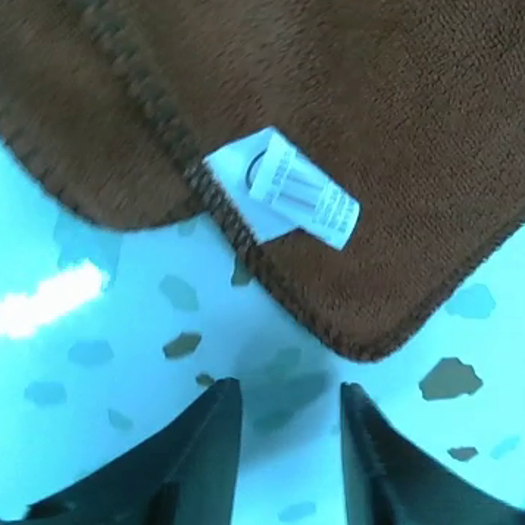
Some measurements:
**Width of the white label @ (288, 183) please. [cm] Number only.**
1.3

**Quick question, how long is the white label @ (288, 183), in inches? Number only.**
1.0

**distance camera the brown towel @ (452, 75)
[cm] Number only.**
12.9

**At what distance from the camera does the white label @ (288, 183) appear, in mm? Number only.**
124

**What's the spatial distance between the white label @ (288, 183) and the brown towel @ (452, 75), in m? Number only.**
0.045

